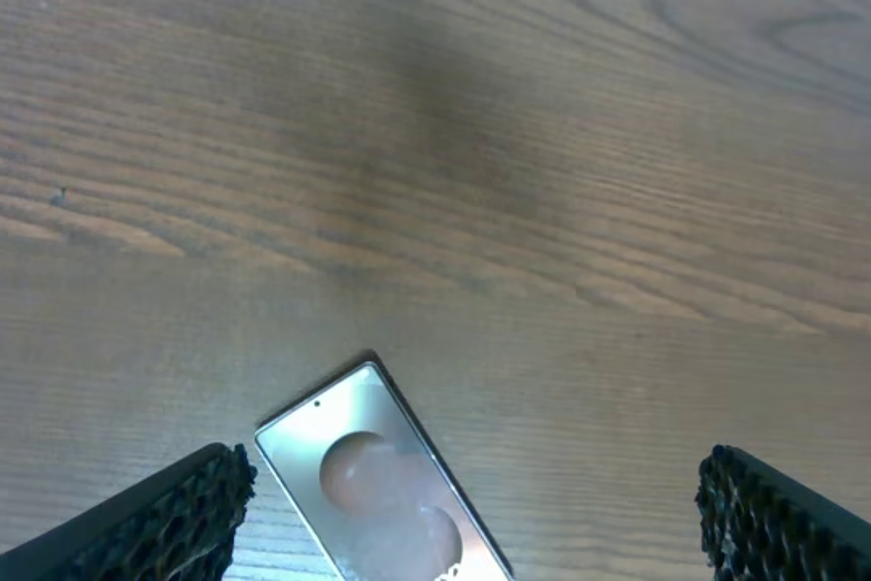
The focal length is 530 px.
[request] Give the along-axis distance from the fingertip plane to the phone. No need to be exact.
[reply] About 15 cm.
[request] Relative to my fingertips, how far to the side is the phone? No need to be exact.
[reply] 7 cm to the left.
